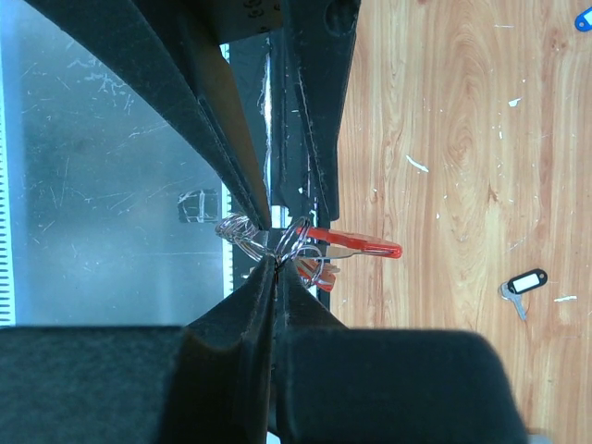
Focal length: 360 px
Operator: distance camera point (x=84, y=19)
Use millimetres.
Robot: Point (x=84, y=19) sits about 78 millimetres away.
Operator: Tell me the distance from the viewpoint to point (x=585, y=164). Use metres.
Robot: That's 0.435 metres.
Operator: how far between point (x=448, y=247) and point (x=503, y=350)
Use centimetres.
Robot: Around 15.1 centimetres.
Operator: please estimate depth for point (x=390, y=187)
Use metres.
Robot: Approximately 0.467 metres.
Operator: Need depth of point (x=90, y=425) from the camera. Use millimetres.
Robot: I'd say 28 millimetres.
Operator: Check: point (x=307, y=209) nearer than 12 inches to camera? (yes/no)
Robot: No.
